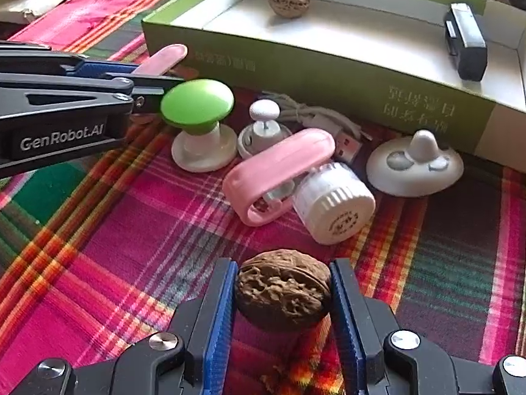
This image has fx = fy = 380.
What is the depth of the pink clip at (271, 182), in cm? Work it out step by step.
Physical size ≈ 4.5 cm
Edges: (231, 204), (334, 150)
Size in the image = √((334 − 231)² + (204 − 150)²) = 116 px
Depth = focal length × physical size / size in the image = 380 × 4.5 / 116 = 14.7 cm
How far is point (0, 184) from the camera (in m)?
0.175
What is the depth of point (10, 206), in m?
0.164
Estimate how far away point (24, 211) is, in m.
0.161
